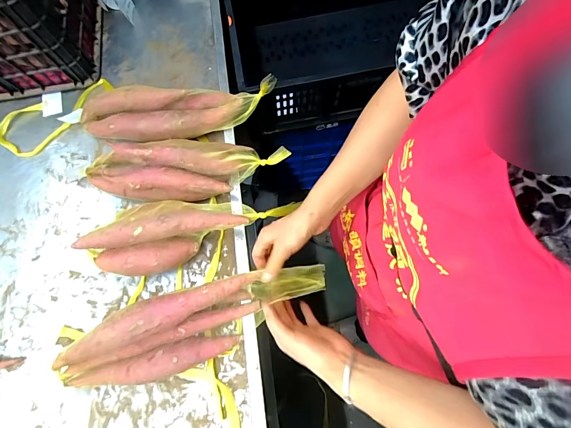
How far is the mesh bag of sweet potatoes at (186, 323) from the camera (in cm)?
51.7
